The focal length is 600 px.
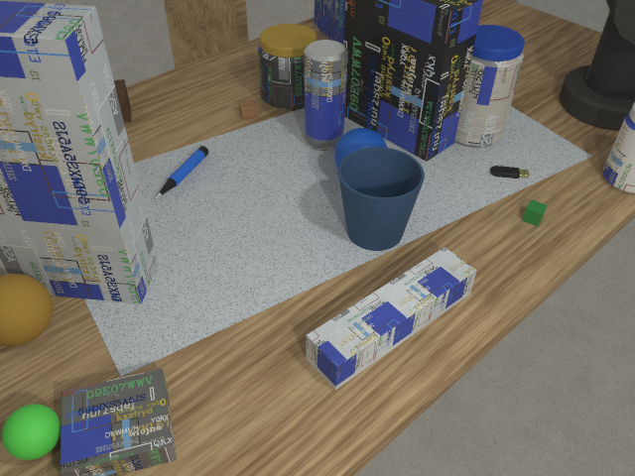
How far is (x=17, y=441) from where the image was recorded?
1.510 ft

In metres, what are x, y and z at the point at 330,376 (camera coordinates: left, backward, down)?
(-0.012, -0.531, 0.122)

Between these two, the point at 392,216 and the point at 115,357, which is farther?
the point at 392,216

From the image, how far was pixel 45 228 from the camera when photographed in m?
0.544

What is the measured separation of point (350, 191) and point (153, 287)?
22.6 centimetres

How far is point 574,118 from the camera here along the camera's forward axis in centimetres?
87.0

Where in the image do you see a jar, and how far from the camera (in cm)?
(284, 64), 82.0 cm

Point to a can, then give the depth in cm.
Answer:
(324, 93), 73.9 cm

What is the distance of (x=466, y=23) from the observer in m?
0.683

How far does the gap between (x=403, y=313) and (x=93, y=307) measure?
12.05 inches

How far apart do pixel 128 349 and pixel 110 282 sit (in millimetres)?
70

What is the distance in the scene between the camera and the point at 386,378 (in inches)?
21.54

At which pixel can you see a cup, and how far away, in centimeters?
(378, 179), 68.1 centimeters

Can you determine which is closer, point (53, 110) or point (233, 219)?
point (53, 110)

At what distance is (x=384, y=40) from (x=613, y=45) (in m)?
0.322

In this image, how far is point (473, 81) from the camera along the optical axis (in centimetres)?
74.7

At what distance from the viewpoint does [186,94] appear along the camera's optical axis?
905 millimetres

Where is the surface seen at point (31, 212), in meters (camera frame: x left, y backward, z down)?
(0.253, -0.532, -0.022)

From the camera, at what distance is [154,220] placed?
697 mm

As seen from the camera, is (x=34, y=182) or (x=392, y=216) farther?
(x=392, y=216)

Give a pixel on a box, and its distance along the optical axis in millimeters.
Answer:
(116, 426), 480 millimeters
